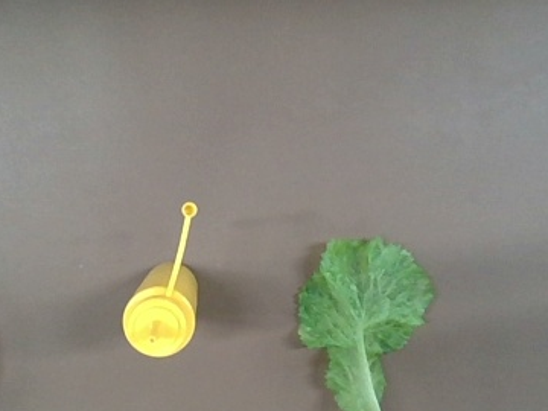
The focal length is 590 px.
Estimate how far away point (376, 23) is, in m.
0.517
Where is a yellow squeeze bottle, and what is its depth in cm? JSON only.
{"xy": [162, 308], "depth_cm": 37.9}
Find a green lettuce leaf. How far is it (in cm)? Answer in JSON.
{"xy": [367, 296], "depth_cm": 51.8}
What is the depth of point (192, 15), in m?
0.511
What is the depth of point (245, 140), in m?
0.521
